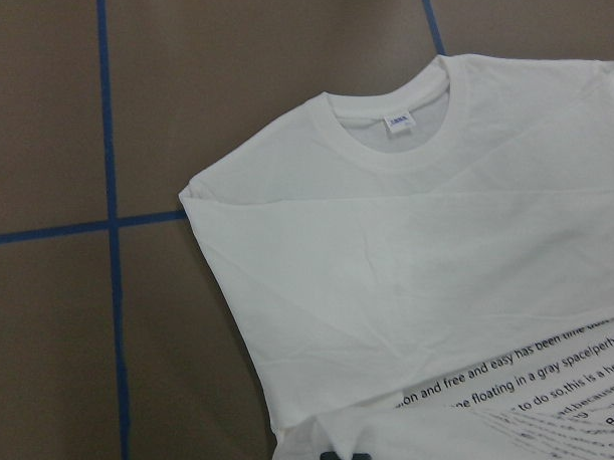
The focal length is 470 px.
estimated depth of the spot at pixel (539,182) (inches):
20.4
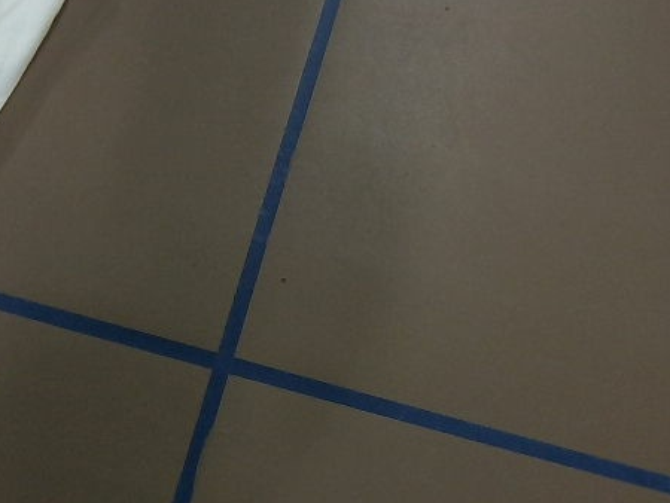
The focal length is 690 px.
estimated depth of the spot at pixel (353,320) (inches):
16.4
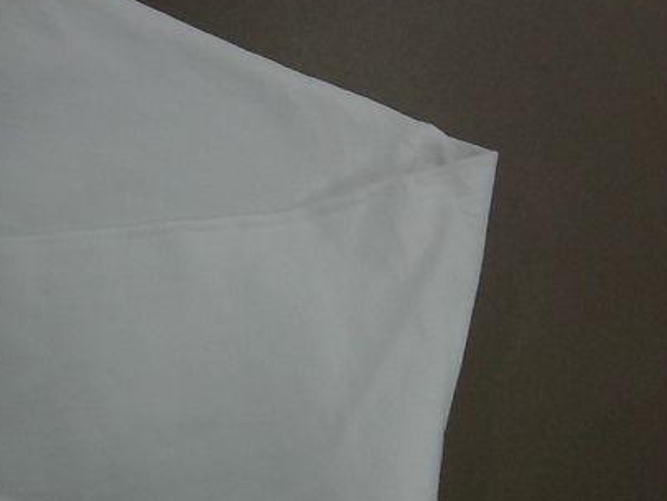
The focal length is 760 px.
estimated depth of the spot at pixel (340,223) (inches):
10.2
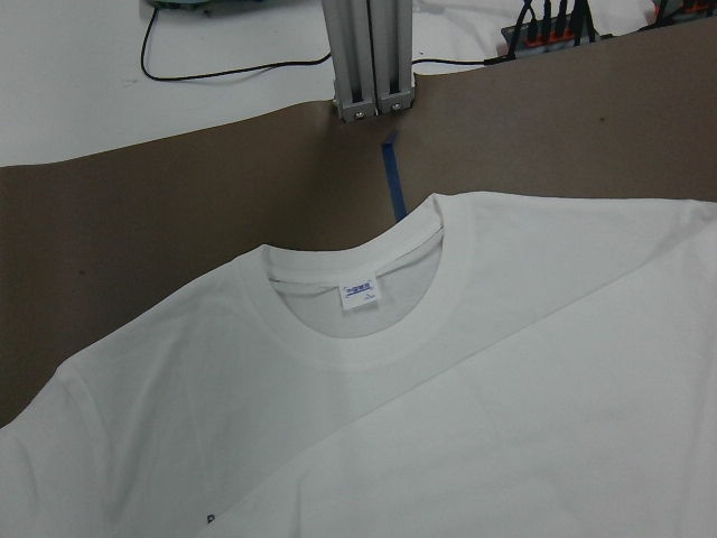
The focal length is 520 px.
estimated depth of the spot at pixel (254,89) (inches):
24.4
